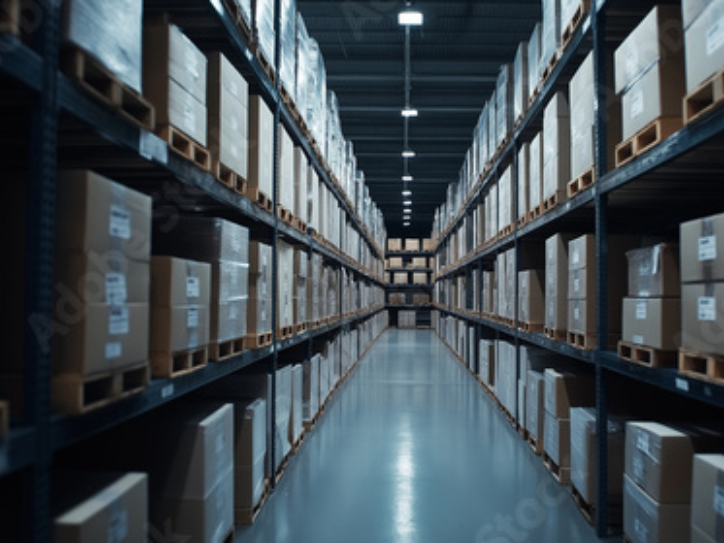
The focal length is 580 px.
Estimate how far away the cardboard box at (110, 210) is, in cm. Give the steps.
Edge pixels: (57, 216), (151, 216)
Physical size ≈ 30.3 cm
Size in the image = 151 - 57 = 94 px
Distance from the camera = focal length · physical size / size in the image = 580 · 30.3 / 94 = 187.0 cm
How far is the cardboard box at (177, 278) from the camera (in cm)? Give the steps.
Edge pixels: (150, 281), (211, 281)
Physical size ≈ 26.2 cm
Size in the image = 211 - 150 = 61 px
Distance from the camera = focal length · physical size / size in the image = 580 · 26.2 / 61 = 249.1 cm
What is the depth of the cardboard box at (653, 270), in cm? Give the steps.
Edge pixels: (653, 244), (653, 297)
Physical size ≈ 26.3 cm
Size in the image = 297 - 244 = 53 px
Distance from the camera = focal length · physical size / size in the image = 580 · 26.3 / 53 = 287.8 cm
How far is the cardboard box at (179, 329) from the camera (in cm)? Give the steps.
Edge pixels: (150, 329), (209, 329)
Physical size ≈ 26.0 cm
Size in the image = 209 - 150 = 59 px
Distance from the camera = focal length · physical size / size in the image = 580 · 26.0 / 59 = 255.6 cm
